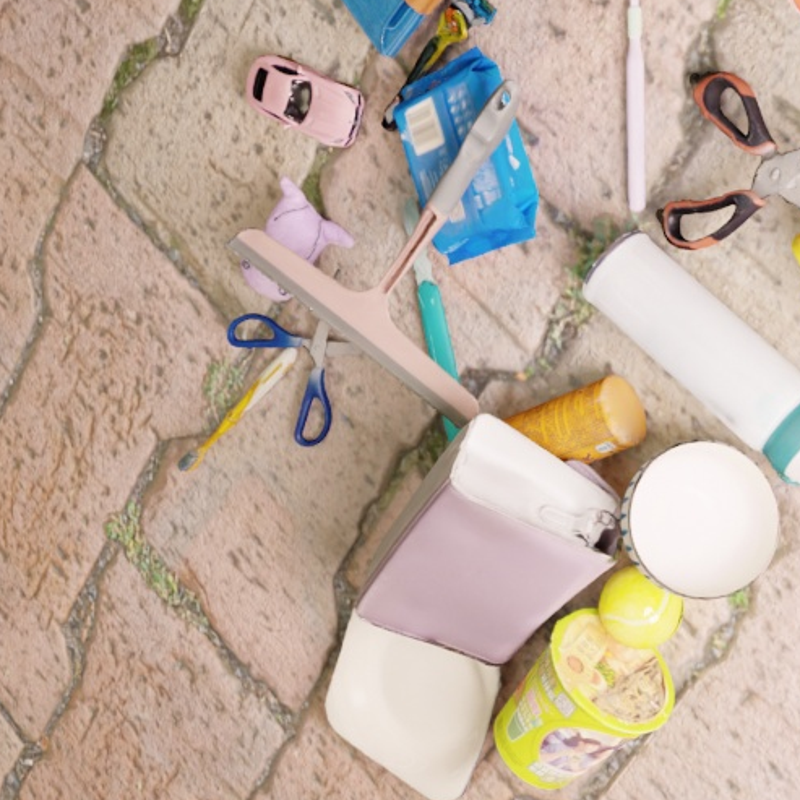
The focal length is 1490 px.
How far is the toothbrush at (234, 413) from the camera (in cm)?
137.7
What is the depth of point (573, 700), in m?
1.120
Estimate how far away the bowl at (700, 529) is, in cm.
110.3
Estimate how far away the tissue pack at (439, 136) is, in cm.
118.4
